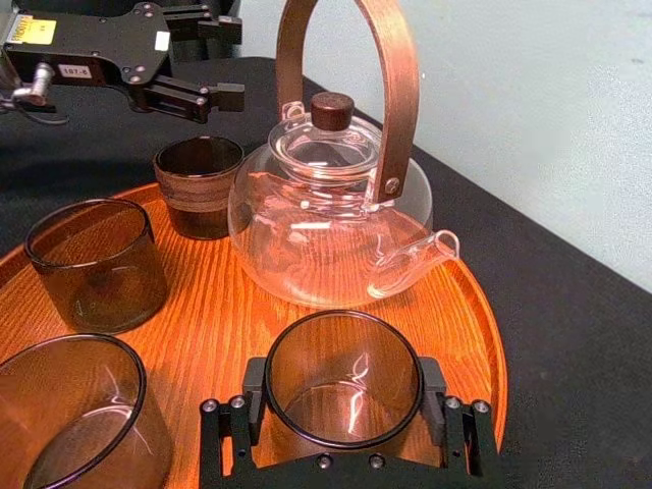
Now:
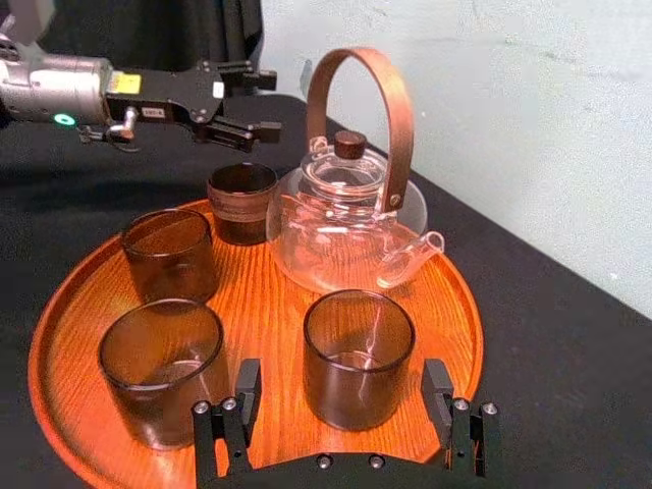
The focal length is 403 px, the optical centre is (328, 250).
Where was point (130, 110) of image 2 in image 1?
[42, 68]
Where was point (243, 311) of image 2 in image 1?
[199, 329]
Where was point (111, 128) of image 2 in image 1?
[15, 93]
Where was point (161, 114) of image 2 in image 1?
[86, 73]
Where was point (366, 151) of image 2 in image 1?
[353, 119]
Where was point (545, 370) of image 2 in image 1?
[586, 405]
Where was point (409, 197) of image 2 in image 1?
[409, 180]
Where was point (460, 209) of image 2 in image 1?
[469, 189]
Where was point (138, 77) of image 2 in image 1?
[52, 23]
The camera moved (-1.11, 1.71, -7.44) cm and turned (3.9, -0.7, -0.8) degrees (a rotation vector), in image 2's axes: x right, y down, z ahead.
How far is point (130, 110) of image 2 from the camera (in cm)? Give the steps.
Same point in image 1: (42, 68)
Lens distortion: small
With the camera's turn undone = (42, 68) rotated by (-3.9, 0.7, 0.8) degrees = (59, 98)
Parallax in x = 59 - 130 = -71 px
Pixels from centre = 59 - 328 = -269 px
Depth = (focal length * move right - pixels from centre * move ahead) / parallax = (403 * (-1.11) - (-269) * (-7.44)) / (-71) = (-447.33 - 2001.36) / (-71) = -2448.69 / (-71) = 34.5 cm
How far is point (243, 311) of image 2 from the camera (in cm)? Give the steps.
Same point in image 1: (199, 329)
Lens distortion: small
With the camera's turn undone = (199, 329) rotated by (-3.9, 0.7, 0.8) degrees = (201, 356)
Parallax in y = 356 - 311 = 45 px
Pixels from centre = 356 - 250 = 106 px
Depth = (focal length * move down - pixels from centre * move ahead) / parallax = (403 * 1.71 - 106 * (-7.44)) / 45 = (689.13 - (-788.64)) / 45 = 1477.77 / 45 = 32.8 cm
